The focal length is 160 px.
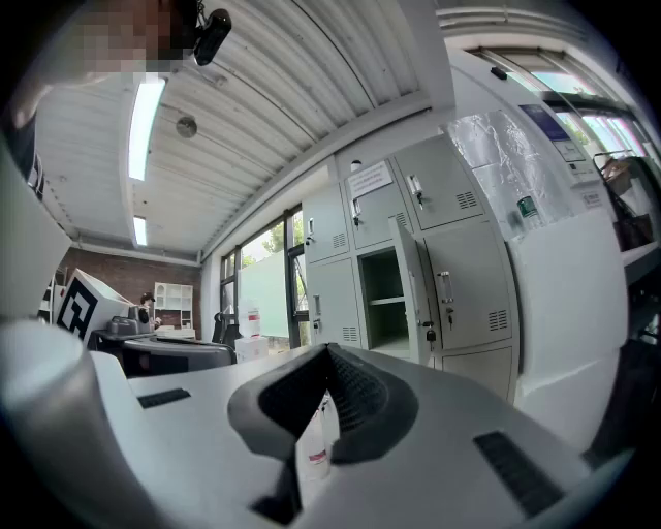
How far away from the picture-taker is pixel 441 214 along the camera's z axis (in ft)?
1.675

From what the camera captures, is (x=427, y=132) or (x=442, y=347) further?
(x=427, y=132)

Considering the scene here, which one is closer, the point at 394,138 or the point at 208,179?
the point at 394,138

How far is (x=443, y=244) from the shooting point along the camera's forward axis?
0.498 m

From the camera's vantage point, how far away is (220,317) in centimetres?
225.0

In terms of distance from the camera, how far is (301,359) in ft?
0.281

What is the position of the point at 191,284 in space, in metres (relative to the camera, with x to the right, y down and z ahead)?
(-3.626, 0.491, 3.263)

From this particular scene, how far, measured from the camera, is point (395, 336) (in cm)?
76.8

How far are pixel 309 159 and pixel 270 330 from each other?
2.311 meters

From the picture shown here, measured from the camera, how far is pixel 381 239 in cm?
64.2

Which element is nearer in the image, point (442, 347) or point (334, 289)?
point (442, 347)

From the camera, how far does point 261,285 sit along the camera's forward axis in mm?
2381

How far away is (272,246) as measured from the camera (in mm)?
2376

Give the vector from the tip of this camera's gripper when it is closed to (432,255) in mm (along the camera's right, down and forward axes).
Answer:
(383, -90, 411)

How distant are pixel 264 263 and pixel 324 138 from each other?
194.0cm

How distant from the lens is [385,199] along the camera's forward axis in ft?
2.139

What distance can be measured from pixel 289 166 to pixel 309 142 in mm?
382

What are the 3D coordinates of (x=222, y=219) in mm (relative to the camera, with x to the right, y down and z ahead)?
(-2027, -870, 2525)

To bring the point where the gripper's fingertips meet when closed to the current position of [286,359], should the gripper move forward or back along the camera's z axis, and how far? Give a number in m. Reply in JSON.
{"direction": "back", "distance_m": 0.023}

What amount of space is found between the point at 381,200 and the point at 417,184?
0.175 m

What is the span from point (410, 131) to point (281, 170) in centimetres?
152.8

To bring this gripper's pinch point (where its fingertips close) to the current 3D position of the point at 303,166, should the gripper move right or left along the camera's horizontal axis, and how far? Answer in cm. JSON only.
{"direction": "left", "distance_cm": 30.7}

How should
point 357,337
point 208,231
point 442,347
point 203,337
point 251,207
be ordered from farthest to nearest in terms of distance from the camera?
point 203,337 > point 208,231 > point 251,207 > point 357,337 > point 442,347

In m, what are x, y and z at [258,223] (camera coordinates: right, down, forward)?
(-1.179, -0.692, 2.380)

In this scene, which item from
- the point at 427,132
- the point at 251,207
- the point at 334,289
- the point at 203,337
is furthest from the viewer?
the point at 203,337

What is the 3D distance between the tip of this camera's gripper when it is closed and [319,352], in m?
0.010

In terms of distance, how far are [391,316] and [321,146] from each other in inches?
68.96
